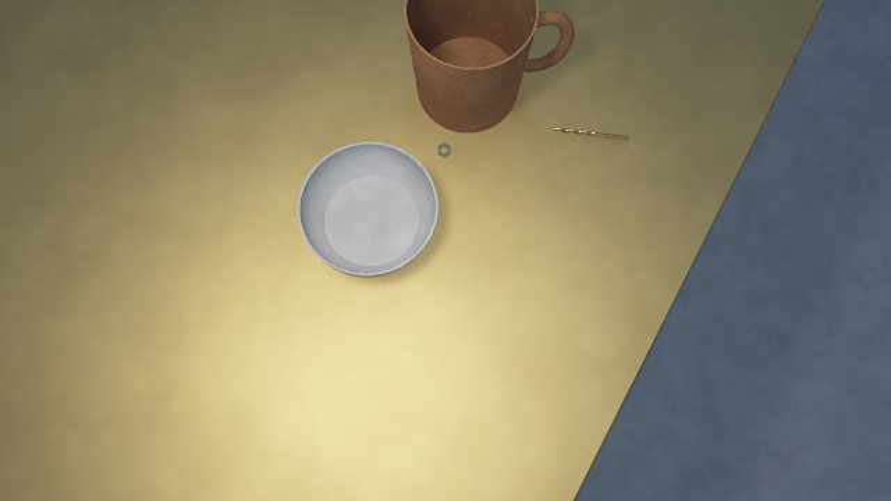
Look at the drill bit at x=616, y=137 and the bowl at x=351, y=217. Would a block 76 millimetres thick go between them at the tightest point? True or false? True
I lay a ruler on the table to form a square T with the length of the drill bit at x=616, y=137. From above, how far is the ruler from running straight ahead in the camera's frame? ~8 deg
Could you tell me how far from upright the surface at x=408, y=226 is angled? ~90 deg
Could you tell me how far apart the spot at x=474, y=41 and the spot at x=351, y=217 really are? ~173 millimetres
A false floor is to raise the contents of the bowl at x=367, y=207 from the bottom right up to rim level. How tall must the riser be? ~31 millimetres
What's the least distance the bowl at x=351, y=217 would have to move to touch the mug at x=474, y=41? ~43 millimetres
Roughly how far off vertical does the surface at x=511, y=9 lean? ~2 deg
